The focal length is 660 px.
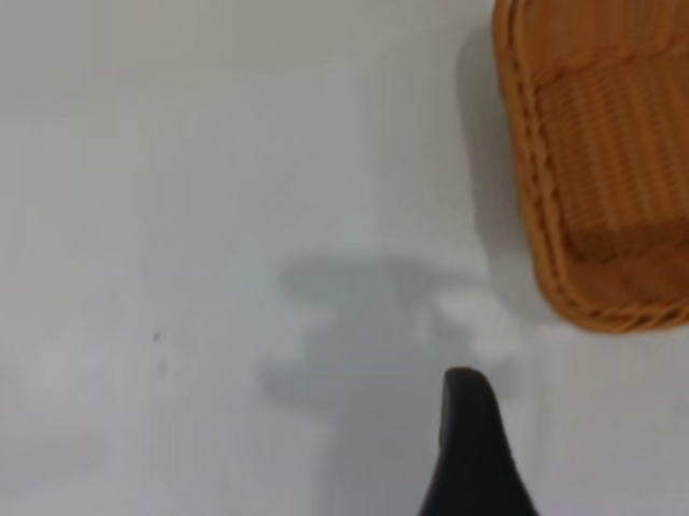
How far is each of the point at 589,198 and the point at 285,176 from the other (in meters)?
0.194

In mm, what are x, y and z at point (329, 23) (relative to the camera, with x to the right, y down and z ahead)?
(-15, -163, 444)

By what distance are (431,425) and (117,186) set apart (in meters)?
0.387

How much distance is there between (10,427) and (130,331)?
0.330ft

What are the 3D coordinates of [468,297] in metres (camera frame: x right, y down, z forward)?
(0.076, 0.020, 0.426)

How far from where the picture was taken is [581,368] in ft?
1.374

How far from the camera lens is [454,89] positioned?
1.430ft

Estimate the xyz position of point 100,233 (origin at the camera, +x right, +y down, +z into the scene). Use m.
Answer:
(-0.167, -0.021, 0.441)

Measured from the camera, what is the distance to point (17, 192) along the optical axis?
17.53 inches

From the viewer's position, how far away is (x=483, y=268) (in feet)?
1.398

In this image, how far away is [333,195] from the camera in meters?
0.435

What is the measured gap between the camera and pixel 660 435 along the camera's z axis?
0.414 m

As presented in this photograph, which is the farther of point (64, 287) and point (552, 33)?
point (64, 287)

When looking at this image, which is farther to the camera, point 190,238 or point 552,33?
point 190,238

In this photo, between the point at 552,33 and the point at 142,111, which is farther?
the point at 142,111

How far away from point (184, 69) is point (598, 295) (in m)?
0.300

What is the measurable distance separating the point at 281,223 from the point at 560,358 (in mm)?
199

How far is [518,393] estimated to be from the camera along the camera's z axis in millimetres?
420

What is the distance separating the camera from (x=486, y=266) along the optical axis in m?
0.426

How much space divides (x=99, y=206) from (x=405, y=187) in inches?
8.02

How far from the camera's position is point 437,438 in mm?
100
